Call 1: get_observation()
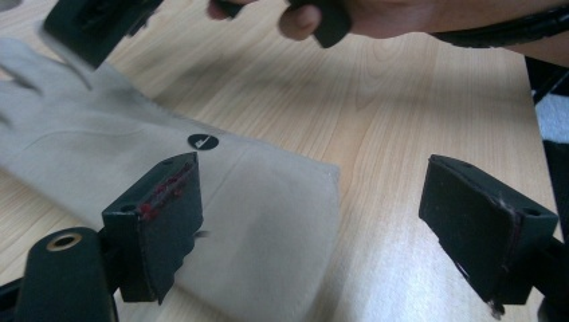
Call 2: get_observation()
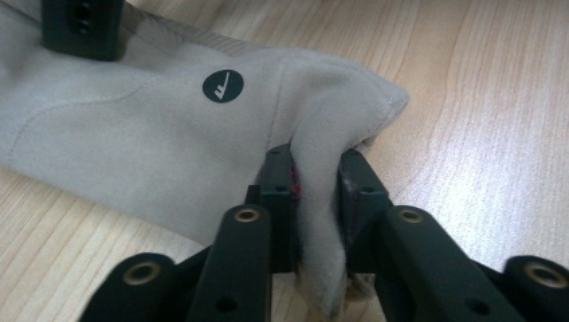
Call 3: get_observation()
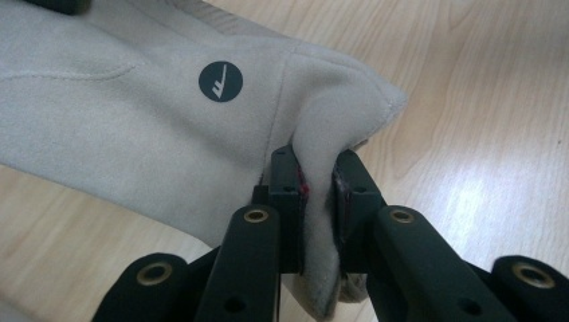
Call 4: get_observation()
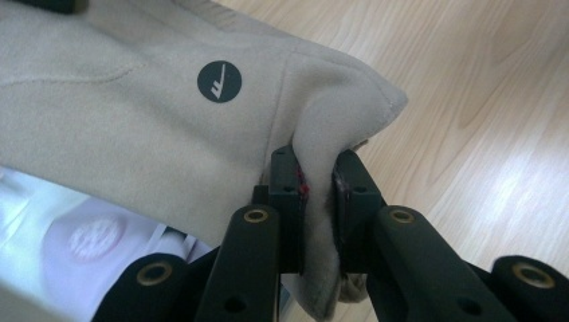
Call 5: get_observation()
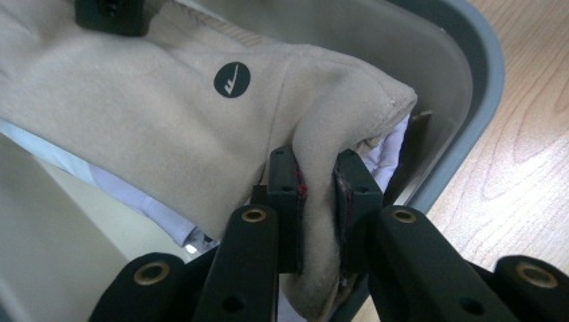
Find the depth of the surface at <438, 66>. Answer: 11.8 cm
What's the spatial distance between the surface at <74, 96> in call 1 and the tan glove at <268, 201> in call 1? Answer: 16.1 cm
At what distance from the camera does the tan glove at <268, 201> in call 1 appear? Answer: 15.6 cm
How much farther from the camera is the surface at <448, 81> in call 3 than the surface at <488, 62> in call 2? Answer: 7.3 cm
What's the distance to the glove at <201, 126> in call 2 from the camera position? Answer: 11.3 cm
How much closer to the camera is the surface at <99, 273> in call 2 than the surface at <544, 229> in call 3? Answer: 4.5 cm
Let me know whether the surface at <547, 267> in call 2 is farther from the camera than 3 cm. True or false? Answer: true
